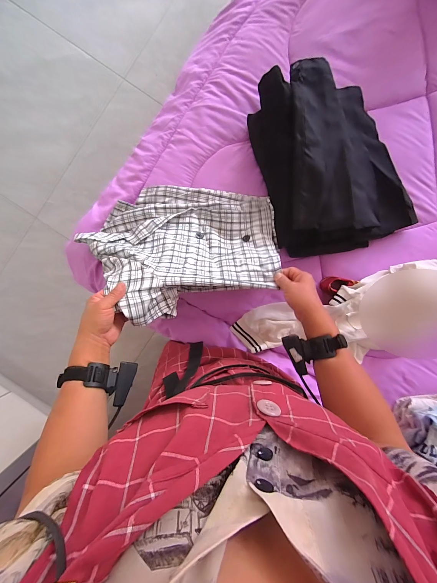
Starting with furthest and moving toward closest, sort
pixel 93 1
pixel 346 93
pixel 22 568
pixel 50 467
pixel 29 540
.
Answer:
pixel 93 1 → pixel 346 93 → pixel 50 467 → pixel 29 540 → pixel 22 568

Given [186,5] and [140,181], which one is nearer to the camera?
[140,181]

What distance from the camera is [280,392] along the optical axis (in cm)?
27.1

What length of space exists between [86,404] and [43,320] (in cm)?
110.4

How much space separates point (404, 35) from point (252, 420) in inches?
35.09

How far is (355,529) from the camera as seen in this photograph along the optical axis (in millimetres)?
146

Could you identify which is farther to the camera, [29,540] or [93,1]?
[93,1]

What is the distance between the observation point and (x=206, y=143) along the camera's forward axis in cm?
60.3

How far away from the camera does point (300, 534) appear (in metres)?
0.14

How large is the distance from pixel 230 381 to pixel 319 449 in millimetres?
202

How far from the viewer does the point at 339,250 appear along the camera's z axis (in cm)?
60.4

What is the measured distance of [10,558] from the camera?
152mm

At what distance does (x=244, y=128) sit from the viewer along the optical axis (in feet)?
1.98

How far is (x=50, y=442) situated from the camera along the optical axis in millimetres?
297

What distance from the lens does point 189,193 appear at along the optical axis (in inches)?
23.67

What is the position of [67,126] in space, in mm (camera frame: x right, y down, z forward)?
(-703, -767, 1127)

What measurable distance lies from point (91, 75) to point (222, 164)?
41.02 inches

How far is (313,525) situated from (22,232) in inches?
54.95

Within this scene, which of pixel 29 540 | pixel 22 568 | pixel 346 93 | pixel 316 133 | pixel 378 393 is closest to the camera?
pixel 22 568

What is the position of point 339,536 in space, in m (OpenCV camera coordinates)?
(0.072, 0.145, 0.143)

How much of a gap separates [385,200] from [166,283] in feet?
1.79

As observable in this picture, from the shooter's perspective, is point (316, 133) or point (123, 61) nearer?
point (316, 133)

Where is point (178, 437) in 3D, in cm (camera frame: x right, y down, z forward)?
(-3.3, 12.1, 19.9)
